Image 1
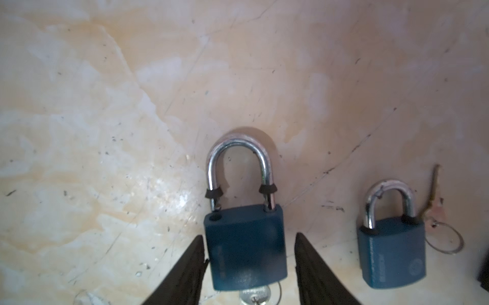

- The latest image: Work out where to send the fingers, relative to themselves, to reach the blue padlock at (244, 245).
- 0.1 centimeters to the left, 0.3 centimeters up, 0.2 centimeters back.
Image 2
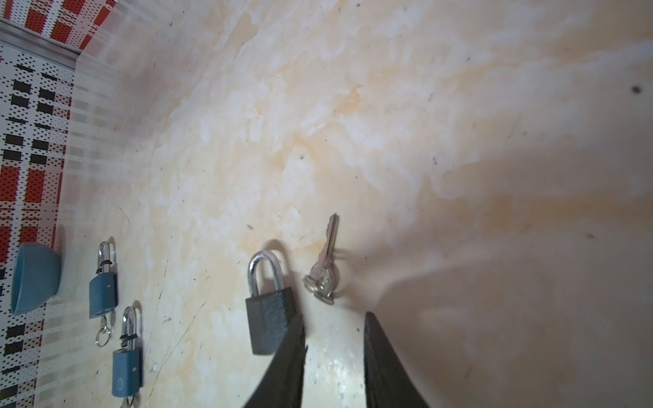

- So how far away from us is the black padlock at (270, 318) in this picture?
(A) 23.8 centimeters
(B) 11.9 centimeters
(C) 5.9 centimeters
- B
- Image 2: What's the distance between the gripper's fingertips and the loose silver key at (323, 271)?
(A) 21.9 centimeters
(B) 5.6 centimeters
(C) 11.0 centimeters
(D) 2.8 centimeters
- D
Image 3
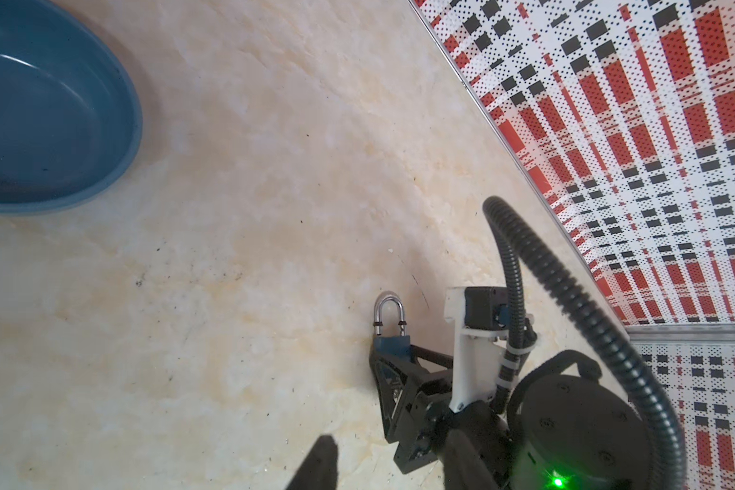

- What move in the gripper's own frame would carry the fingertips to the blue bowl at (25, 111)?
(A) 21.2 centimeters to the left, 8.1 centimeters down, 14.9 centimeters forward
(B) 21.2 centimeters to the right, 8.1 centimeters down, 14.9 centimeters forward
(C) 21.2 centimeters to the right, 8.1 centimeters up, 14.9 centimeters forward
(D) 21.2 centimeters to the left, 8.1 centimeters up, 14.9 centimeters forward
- D
